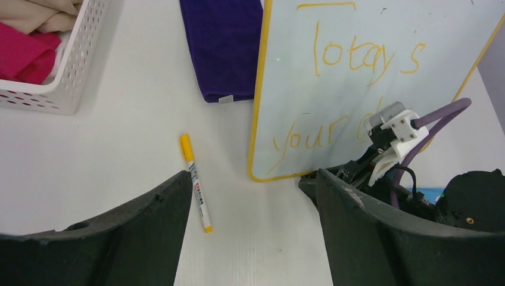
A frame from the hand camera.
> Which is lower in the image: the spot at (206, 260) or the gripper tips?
In the image, the spot at (206, 260) appears lower than the gripper tips.
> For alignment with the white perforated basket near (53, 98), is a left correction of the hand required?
Yes.
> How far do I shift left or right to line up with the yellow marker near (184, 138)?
3.9 in left, roughly.
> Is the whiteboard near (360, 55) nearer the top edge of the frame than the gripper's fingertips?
Yes.
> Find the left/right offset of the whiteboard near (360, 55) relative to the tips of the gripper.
5.1 in right, roughly.
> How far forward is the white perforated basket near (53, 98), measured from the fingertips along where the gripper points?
I'd say 5.7 in.
